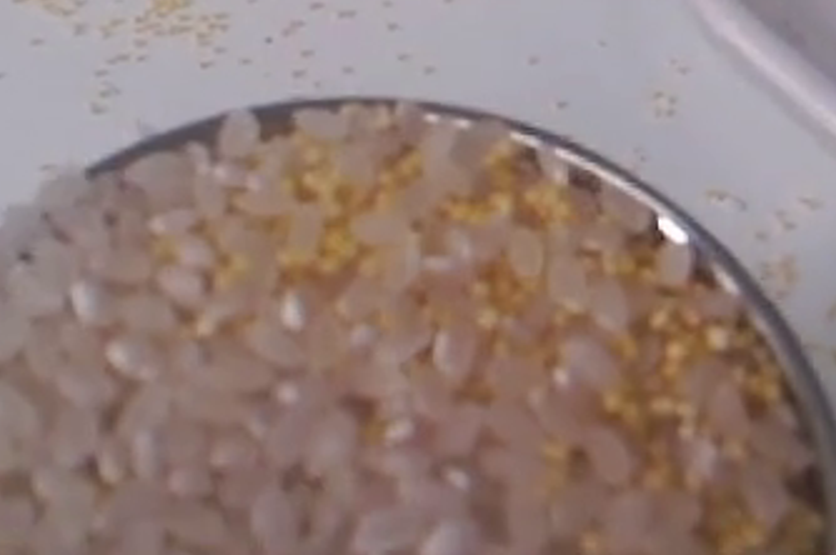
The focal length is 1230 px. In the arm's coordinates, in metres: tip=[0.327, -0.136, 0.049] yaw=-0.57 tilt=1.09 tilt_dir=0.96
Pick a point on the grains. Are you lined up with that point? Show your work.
Grains: pixel (351, 471)
Spot straight below the gripper: (415, 493)
Error right in the image ≈ -0.008 m
Error up in the image ≈ -0.016 m
Image right, in the arm's axes = (cos(yaw), sin(yaw)) = (cos(-0.57), sin(-0.57)) = (0.842, -0.540)
Image up, in the arm's axes = (-sin(yaw), cos(yaw)) = (0.540, 0.842)
Move = error right · image right + error up · image up = -0.008 · (0.842, -0.540) + (-0.016) · (0.540, 0.842) = (-0.015, -0.009) m
New position = tip + move = (0.327, -0.136) + (-0.015, -0.009) = (0.312, -0.145) m
Distance to move = √((-0.015)² + (-0.009)²) = 0.017 m
Lined up (within 0.02 m)? 0.017 < 0.02, so yes
